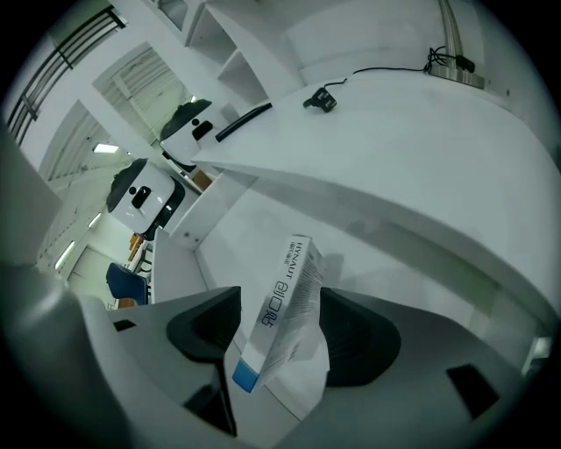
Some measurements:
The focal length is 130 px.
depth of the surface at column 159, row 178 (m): 0.754
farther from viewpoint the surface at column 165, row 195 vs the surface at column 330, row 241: surface at column 165, row 195
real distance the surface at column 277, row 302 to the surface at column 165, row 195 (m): 1.134
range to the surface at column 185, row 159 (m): 0.808
